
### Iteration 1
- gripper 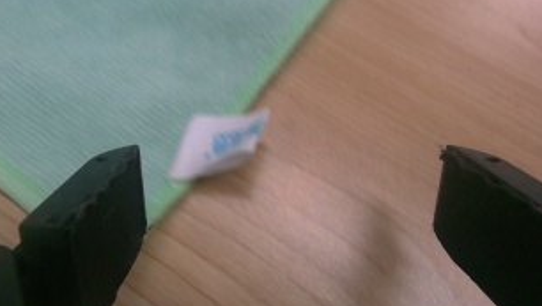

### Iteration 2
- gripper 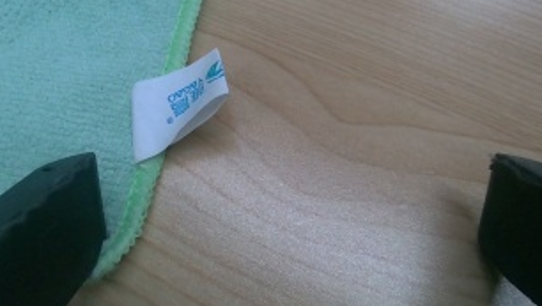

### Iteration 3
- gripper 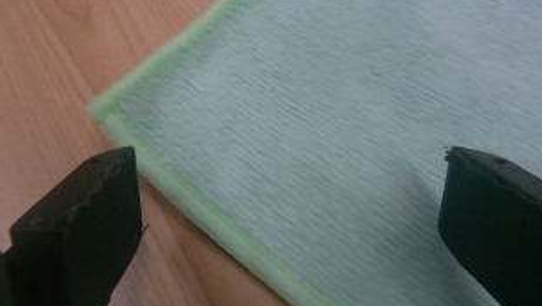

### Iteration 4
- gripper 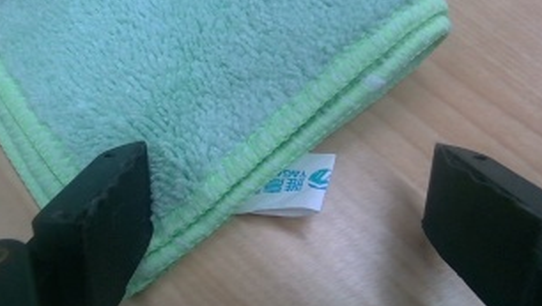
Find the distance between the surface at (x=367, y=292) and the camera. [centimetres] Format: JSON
{"value_cm": 10.1}
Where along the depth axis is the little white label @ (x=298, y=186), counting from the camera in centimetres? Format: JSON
{"value_cm": 10.7}
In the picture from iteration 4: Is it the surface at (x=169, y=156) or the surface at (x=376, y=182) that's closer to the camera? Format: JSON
{"value": "surface at (x=169, y=156)"}
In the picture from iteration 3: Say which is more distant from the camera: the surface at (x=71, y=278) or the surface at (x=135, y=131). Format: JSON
{"value": "surface at (x=135, y=131)"}
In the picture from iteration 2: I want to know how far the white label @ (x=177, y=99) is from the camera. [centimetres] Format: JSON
{"value_cm": 10.5}
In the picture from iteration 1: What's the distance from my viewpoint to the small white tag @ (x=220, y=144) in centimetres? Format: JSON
{"value_cm": 13.2}
